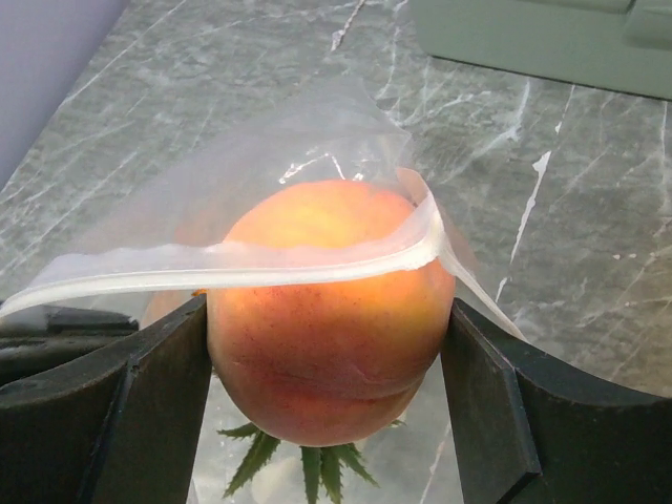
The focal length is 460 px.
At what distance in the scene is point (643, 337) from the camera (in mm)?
305

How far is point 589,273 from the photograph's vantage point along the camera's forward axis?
12.88 inches

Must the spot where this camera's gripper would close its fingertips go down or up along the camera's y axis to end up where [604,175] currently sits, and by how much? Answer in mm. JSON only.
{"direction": "up", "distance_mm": 78}

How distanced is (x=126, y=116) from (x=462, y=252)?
0.374 meters

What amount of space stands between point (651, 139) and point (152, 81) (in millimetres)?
478

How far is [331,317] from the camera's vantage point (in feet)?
0.354

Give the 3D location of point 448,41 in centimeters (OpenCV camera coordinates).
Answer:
(9.7, -18.1, 38.7)

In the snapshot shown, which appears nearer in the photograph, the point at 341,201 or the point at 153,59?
the point at 341,201

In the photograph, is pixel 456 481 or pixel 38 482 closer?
pixel 38 482

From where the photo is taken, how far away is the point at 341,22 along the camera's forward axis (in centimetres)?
46.0

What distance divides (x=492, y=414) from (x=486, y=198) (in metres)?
0.294

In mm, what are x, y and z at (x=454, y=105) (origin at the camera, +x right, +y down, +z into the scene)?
(105, -130, 399)

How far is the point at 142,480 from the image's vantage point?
93 mm

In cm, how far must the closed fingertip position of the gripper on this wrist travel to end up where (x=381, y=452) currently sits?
21.4

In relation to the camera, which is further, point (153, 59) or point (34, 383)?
point (153, 59)

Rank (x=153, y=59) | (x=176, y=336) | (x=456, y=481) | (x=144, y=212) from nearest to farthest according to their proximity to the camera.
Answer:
(x=176, y=336)
(x=456, y=481)
(x=144, y=212)
(x=153, y=59)

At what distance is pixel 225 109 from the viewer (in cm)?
45.6

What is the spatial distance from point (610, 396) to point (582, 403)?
0.010 metres

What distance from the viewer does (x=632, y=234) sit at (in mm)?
329

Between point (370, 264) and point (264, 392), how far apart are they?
42 millimetres

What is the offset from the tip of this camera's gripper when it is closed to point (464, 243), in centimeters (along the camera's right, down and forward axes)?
(10.2, -2.5, 20.7)

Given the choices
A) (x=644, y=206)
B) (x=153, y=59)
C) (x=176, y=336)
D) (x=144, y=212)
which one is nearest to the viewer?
(x=176, y=336)

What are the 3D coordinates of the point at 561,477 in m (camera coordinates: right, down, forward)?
(0.033, 0.033, 0.065)

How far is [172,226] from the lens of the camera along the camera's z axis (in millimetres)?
421

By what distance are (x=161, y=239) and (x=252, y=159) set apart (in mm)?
111

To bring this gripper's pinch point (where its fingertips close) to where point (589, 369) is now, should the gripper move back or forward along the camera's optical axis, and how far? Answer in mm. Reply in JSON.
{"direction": "forward", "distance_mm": 158}

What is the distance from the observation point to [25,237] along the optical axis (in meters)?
0.461
